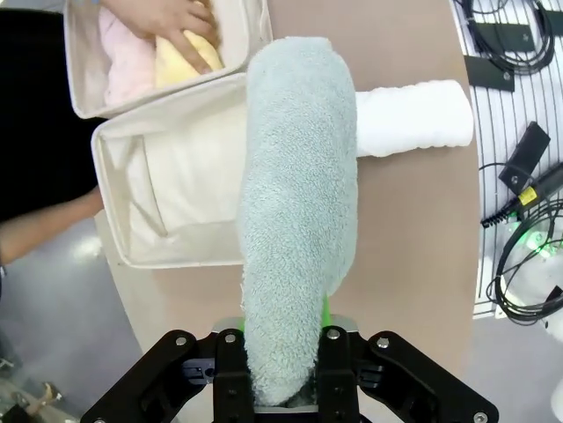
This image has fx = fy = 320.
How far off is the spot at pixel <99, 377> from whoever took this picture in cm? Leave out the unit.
221.9
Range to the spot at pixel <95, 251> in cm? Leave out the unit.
176.6
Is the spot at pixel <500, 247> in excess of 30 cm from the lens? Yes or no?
Yes.
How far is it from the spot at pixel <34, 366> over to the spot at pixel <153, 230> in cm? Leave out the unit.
370.0
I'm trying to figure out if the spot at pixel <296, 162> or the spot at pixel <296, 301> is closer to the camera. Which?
spot at pixel <296, 301>
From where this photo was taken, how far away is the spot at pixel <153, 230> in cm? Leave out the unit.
50.5
